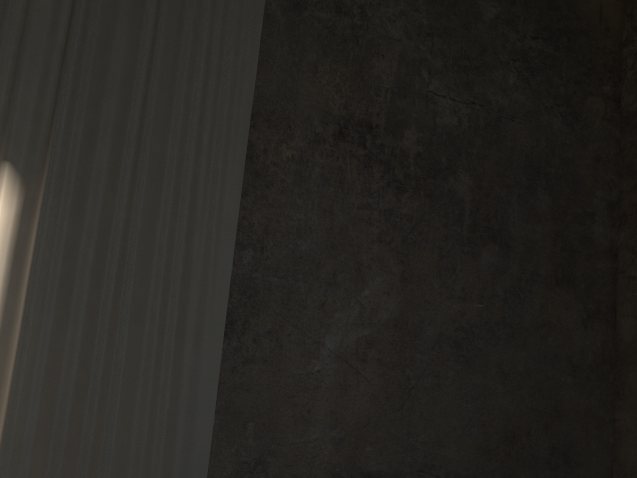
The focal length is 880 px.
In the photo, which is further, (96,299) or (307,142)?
(307,142)

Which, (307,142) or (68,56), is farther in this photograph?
(307,142)

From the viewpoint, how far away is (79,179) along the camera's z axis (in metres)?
7.31

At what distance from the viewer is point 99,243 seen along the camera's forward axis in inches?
283

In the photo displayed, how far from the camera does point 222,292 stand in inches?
291

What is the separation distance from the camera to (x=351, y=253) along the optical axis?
8.09m

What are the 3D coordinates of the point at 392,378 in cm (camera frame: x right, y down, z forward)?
(67, 124, 781)

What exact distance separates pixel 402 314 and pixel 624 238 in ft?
8.65

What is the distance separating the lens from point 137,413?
6.76 m

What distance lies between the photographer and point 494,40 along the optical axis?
30.9 ft

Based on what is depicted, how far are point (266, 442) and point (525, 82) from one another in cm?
465

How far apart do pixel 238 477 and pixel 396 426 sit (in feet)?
4.99

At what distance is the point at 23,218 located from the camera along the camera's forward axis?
706 cm

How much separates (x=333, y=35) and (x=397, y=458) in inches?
159

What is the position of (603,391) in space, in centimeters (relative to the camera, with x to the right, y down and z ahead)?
(277, 147, 850)

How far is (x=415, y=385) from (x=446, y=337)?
1.89ft

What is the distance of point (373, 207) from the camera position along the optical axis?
832 centimetres

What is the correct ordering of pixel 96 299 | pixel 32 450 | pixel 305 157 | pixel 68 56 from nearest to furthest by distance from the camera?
pixel 32 450, pixel 96 299, pixel 68 56, pixel 305 157

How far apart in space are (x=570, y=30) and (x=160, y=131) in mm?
4682

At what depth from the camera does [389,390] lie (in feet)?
25.4

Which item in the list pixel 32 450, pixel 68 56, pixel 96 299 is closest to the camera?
pixel 32 450

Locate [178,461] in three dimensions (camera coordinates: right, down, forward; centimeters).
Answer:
(-111, 174, 675)

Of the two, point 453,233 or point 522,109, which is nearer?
point 453,233
